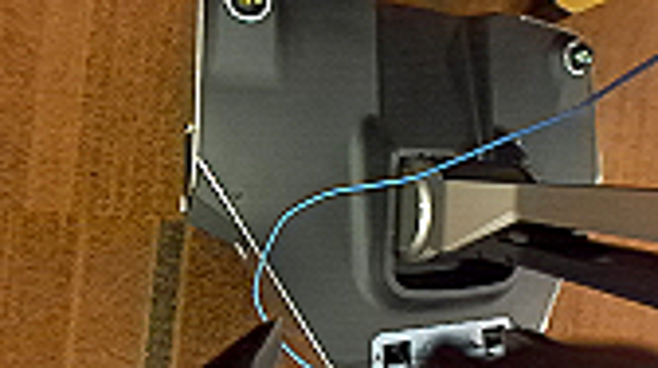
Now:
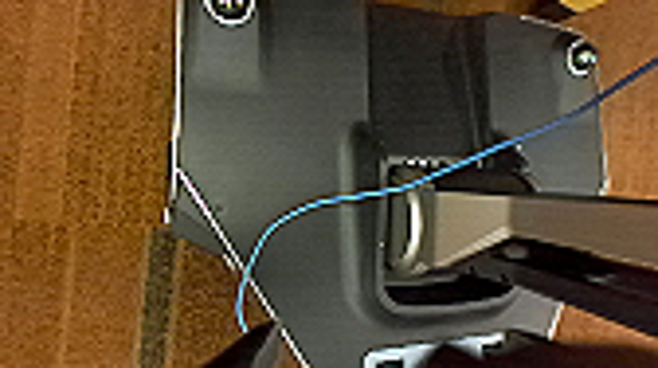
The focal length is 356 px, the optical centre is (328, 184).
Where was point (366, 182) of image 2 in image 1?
[373, 173]
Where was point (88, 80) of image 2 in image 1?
[100, 73]
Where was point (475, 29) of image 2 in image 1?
[478, 29]
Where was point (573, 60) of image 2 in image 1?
[570, 60]
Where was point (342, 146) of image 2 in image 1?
[353, 139]
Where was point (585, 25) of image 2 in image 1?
[581, 25]
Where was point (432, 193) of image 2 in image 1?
[441, 182]
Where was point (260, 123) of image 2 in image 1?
[276, 115]
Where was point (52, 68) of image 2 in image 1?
[64, 61]
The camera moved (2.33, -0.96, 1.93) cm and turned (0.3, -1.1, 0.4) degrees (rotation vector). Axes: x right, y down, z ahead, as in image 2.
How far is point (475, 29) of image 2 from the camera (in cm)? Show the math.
Same point in image 1: (478, 29)
Lens distortion: small
Corrected for the turn = (478, 29) rotated by (-0.3, 1.1, -0.4) degrees = (485, 29)
Disparity in x = 485 - 475 = 10 px
Pixels from centre = 485 - 328 = 157 px
Depth = (focal length * move right - pixels from centre * move ahead) / disparity = (356 * 2.33 - 157 * 1.93) / 10 = (829.48 - 303.01) / 10 = 526.47 / 10 = 52.6 cm
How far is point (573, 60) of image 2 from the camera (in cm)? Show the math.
Same point in image 1: (570, 60)
Lens distortion: small
Corrected for the turn = (570, 60) rotated by (-0.3, 1.1, -0.4) degrees = (579, 59)
Disparity in x = 579 - 573 = 6 px, too small to triangulate
Depth: about 55.8 cm
